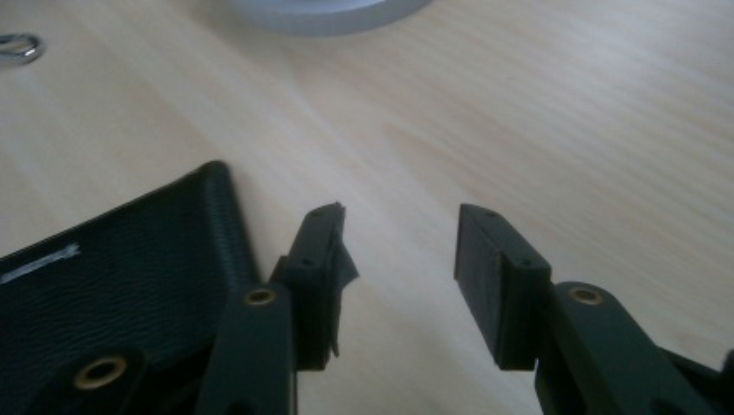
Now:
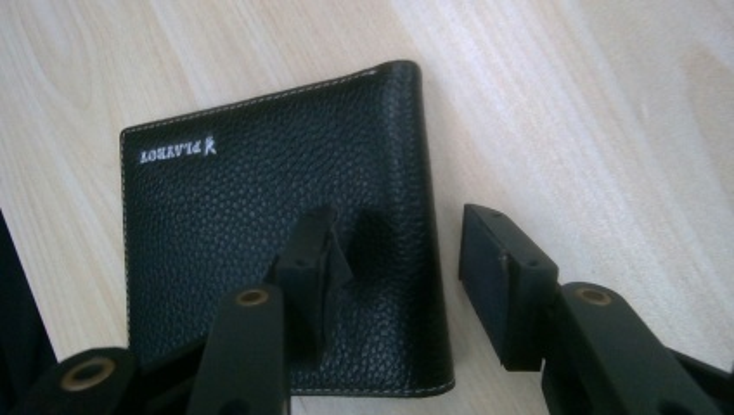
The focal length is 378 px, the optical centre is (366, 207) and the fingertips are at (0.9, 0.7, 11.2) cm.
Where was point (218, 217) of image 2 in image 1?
[76, 302]
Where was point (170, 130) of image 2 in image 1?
[35, 250]
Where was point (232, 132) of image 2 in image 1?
[93, 234]
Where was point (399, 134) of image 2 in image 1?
[221, 207]
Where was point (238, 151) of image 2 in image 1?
[97, 246]
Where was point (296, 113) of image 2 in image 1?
[141, 208]
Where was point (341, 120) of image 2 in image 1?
[176, 206]
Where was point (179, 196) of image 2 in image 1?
[40, 296]
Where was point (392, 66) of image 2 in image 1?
[208, 165]
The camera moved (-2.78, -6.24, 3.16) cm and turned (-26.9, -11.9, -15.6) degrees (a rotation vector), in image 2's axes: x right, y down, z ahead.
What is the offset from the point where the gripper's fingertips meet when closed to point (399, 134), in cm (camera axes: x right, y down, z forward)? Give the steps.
In image 1: (221, 207)
Lens distortion: small
Corrected for the turn = (221, 207) rotated by (26.9, 11.9, 15.6) degrees = (324, -11)
Shift in y = -11 - 134 = -145 px
Pixels from centre = -11 - 207 = -218 px
Depth = (focal length * move down - pixels from centre * move ahead) / shift = (378 * (-6.24) - (-218) * 3.16) / (-145) = (-2358.72 - (-688.88)) / (-145) = -1669.84 / (-145) = 11.5 cm
Right of the camera = (x - centre x) * depth / focal length = (399 - 366) * 11.5 / 378 = 1.0 cm
Down from the camera = (y - centre y) * depth / focal length = (134 - 207) * 11.5 / 378 = -2.2 cm
Offset = (right, down, depth) - fingertips = (1.0, -2.2, 11.5) - (0.9, 0.7, 11.2) = (0.1, -2.9, 0.3) cm
Would the fingertips close on that exact spot? no
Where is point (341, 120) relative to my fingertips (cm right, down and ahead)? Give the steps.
In image 1: (176, 206)
Lens distortion: small
Corrected for the turn = (176, 206) rotated by (26.9, 11.9, 15.6) degrees = (279, -23)
Shift in y = -23 - 120 = -143 px
Pixels from centre = -23 - 207 = -230 px
Depth = (focal length * move down - pixels from centre * move ahead) / shift = (378 * (-6.24) - (-230) * 3.16) / (-143) = (-2358.72 - (-726.8)) / (-143) = -1631.92 / (-143) = 11.4 cm
Right of the camera = (x - centre x) * depth / focal length = (341 - 366) * 11.4 / 378 = -0.8 cm
Down from the camera = (y - centre y) * depth / focal length = (120 - 207) * 11.4 / 378 = -2.6 cm
Offset = (right, down, depth) - fingertips = (-0.8, -2.6, 11.4) - (0.9, 0.7, 11.2) = (-1.7, -3.3, 0.2) cm
Would the fingertips close on that exact spot? no
